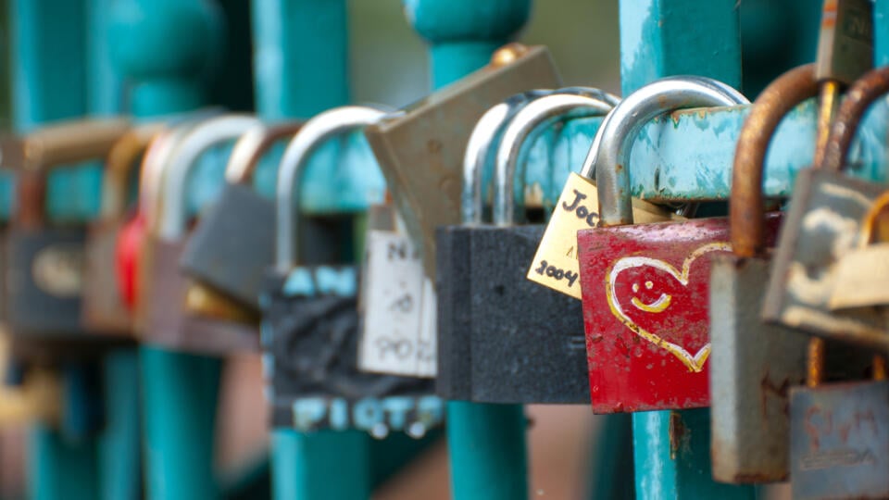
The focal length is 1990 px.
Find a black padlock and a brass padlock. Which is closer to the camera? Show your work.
Black padlock: at (328, 320), depth ~ 59.8 cm
Brass padlock: at (444, 140), depth ~ 52.4 cm
Compare the depths: 52.4 < 59.8
Closer to the camera: brass padlock
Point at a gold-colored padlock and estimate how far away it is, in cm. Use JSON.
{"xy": [567, 228], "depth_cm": 46.5}
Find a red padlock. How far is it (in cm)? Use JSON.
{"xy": [647, 271], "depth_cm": 43.9}
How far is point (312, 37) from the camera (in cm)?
67.7
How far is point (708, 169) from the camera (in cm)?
44.3
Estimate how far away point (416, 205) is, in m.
0.520
